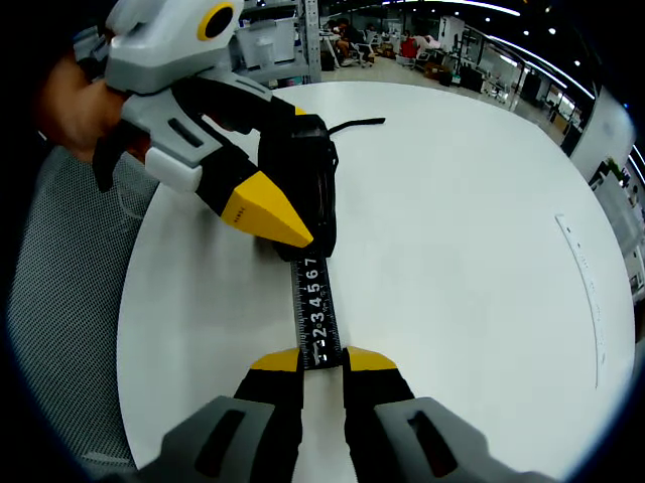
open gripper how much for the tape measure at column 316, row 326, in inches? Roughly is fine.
1
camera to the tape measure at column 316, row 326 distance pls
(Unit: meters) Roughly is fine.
0.12
